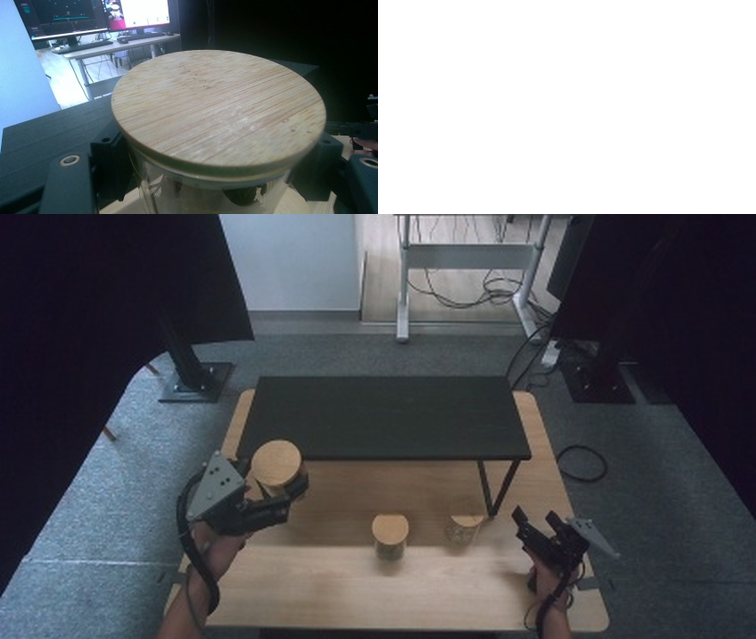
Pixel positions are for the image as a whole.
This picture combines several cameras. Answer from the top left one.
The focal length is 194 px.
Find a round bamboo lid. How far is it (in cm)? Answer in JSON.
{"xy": [218, 111], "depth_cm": 6.5}
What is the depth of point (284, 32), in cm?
103.2
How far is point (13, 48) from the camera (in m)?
1.284
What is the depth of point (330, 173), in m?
0.070
